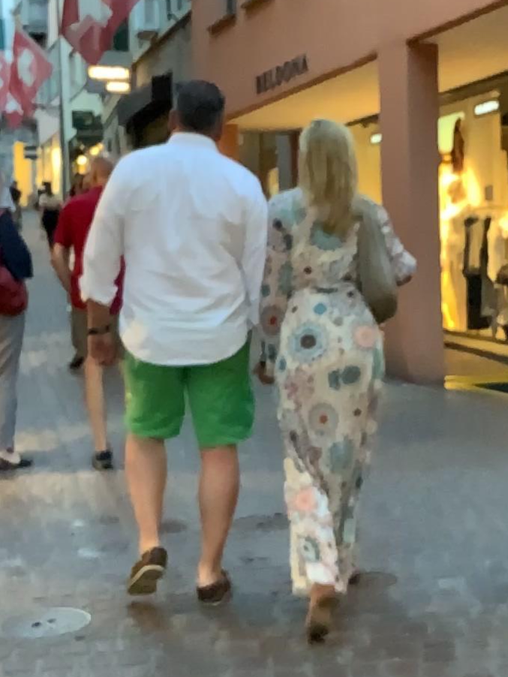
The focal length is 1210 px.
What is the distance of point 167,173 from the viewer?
13.2 feet

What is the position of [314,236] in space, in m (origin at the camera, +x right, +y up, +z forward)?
(0.20, 0.35, 4.06)

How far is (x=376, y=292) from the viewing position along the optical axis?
160 inches

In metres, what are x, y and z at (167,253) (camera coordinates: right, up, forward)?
(-0.28, 0.28, 4.02)

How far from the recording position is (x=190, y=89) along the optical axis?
416cm

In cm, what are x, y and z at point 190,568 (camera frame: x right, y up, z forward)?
(-21, -78, 417)

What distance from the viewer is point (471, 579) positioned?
4187 mm

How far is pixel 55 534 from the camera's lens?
4966mm

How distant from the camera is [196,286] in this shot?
4020mm

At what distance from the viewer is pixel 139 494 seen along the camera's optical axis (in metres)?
4.20

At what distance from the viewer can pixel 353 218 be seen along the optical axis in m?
4.04

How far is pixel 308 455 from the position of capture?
4025 mm
